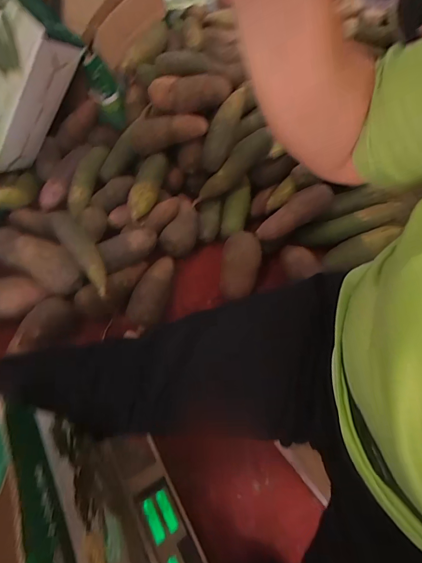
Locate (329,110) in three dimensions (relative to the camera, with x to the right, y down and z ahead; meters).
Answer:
(0.087, -0.128, 0.261)

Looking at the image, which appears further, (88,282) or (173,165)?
(173,165)

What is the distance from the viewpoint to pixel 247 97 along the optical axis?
0.776 metres

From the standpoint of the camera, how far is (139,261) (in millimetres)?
719

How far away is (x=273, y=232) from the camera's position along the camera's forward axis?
743 mm

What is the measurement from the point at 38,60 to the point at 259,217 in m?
0.572

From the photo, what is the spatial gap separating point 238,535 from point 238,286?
44.0 centimetres

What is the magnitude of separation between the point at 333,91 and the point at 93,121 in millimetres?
757

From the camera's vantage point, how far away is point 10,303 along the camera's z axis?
632mm

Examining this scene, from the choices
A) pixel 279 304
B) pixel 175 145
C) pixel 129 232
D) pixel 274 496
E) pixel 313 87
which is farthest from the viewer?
pixel 175 145

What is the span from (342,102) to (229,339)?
0.288 meters

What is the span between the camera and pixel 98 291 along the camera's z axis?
647 mm

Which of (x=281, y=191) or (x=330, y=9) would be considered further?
(x=281, y=191)

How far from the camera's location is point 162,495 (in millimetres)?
562

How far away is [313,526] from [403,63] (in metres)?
0.658

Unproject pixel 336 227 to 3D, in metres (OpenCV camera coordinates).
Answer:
(0.278, -0.123, 0.789)

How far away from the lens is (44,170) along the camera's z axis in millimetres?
860

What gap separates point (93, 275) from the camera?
0.650 m

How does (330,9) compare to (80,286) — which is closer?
(330,9)

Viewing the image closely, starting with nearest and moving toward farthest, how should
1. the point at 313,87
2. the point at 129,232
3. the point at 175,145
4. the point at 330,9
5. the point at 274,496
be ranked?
the point at 330,9, the point at 313,87, the point at 274,496, the point at 129,232, the point at 175,145

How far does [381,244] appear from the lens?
2.468 feet

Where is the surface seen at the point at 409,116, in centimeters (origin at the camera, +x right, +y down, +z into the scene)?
(14.7, -12.4, 27.0)

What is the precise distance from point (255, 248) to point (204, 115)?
1.089 feet
